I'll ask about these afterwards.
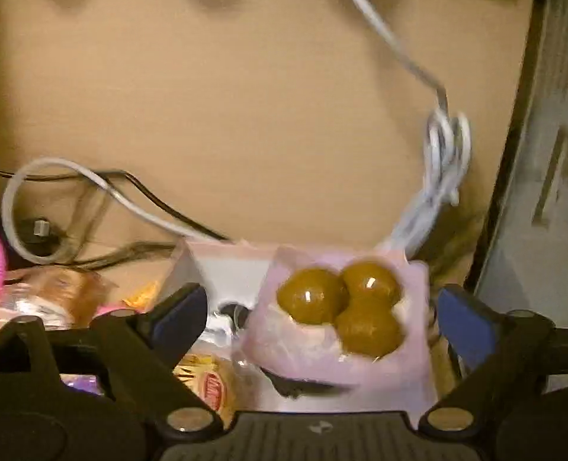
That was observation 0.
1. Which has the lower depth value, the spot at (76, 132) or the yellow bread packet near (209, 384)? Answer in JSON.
{"result": "yellow bread packet near (209, 384)"}
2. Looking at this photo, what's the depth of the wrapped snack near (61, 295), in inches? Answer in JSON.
{"result_in": 15.1}
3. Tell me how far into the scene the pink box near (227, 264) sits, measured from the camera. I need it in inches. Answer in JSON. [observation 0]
{"result_in": 15.0}
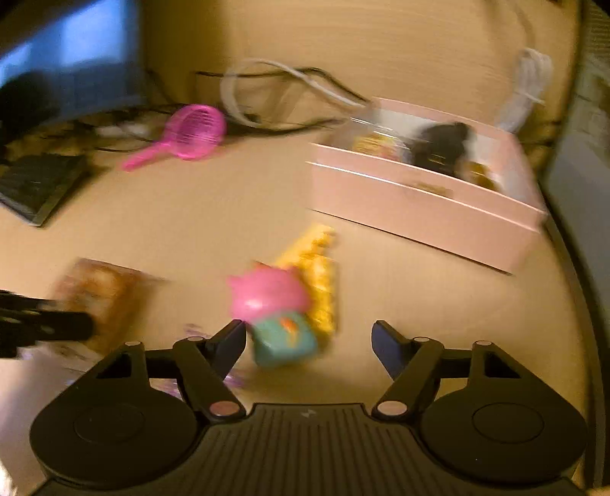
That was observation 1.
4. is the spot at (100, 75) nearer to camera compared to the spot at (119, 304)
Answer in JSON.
{"result": false}
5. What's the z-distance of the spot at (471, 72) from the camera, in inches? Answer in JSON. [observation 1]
{"result_in": 11.2}
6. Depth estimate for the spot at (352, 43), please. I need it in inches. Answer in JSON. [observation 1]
{"result_in": 12.1}
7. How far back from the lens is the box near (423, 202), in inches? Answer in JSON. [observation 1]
{"result_in": 8.7}
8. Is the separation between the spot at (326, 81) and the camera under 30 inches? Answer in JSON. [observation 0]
{"result": true}
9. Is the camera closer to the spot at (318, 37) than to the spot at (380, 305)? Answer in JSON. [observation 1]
{"result": false}
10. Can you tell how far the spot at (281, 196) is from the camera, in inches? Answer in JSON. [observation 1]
{"result_in": 11.5}
